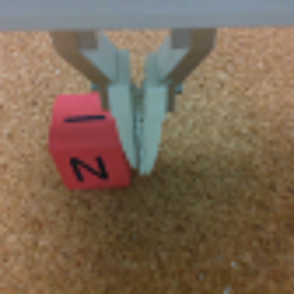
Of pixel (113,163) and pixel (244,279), pixel (244,279) is lower.
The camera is 17 cm above the table.
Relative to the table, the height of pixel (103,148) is 4 cm.
